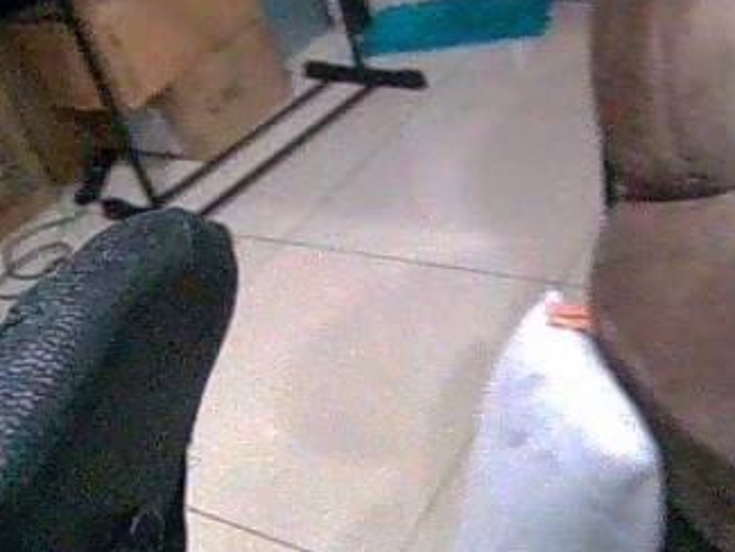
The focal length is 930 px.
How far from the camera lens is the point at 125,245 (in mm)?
91

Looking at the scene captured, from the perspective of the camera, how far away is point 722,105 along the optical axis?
2.803 ft

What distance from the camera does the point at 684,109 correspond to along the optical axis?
848 millimetres

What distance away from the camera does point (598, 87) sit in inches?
34.73

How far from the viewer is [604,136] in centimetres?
90.5

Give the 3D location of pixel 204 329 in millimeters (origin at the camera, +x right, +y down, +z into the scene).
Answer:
(-16, 5, 95)

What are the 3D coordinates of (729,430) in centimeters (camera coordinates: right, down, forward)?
(27.5, 11.7, 68.9)

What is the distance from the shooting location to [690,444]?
2.353 feet

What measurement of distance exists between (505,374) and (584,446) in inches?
5.66

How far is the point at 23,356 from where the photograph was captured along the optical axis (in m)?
0.072

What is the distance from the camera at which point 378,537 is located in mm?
1159

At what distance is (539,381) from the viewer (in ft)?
2.655

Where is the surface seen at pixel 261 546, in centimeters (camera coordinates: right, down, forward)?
(-12.8, 33.5, 120.0)
